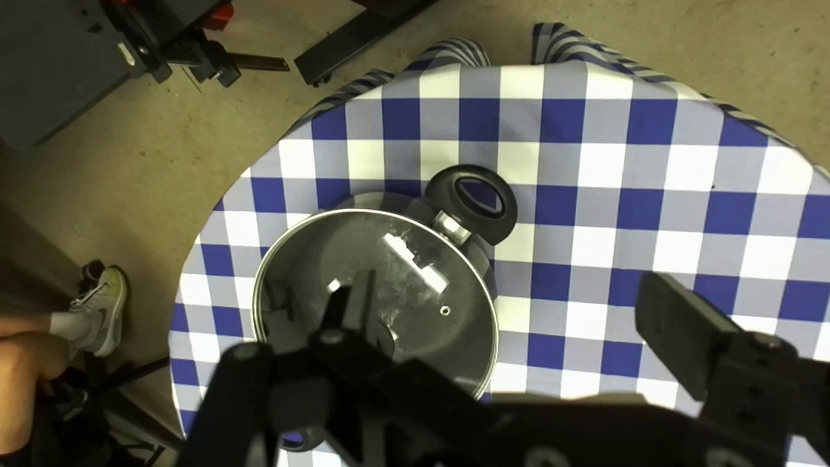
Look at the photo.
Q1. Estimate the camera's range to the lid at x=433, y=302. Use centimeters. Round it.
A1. 56 centimetres.

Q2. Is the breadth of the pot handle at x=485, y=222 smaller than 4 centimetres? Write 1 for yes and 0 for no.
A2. 0

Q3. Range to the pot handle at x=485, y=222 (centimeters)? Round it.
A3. 41 centimetres.

